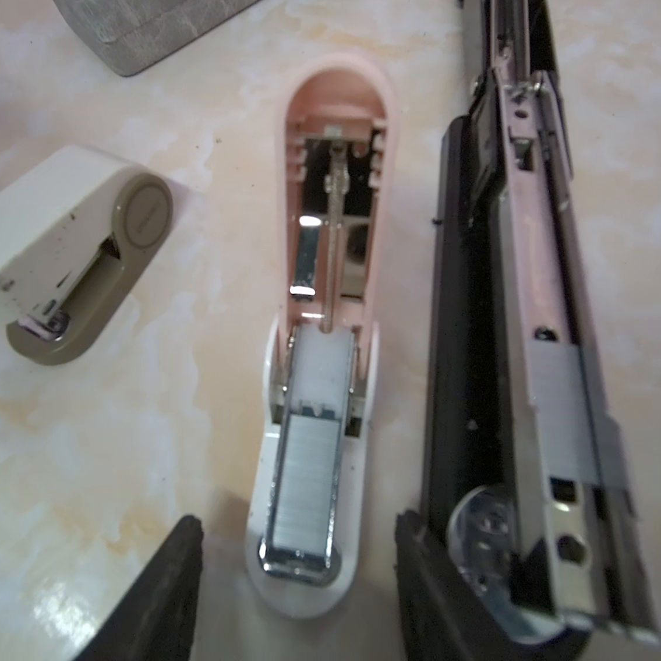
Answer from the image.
If y coordinates were measured upward from the bottom edge of the photo, which of the stapler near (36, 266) or the grey speckled block near (137, 9) would have the smaller y?
=> the stapler
When rendering a z-buffer whose values increase with distance from the camera, which has the larger value, the grey speckled block near (137, 9) or the stapler?
=> the grey speckled block
If the grey speckled block near (137, 9) were pushed sideways toward the image's nearest edge, would it go left or right?
=> left
Would the grey speckled block near (137, 9) sit on the left once the photo is rotated through 180 degrees?
=> no
Suppose scene points in front of the lens get negative z values. Which object's z is the maximum of the two, the grey speckled block near (137, 9) or the stapler?
=> the stapler
The stapler would fall on which page of a book spread, left or right, if the image is printed mirrored?
=> right
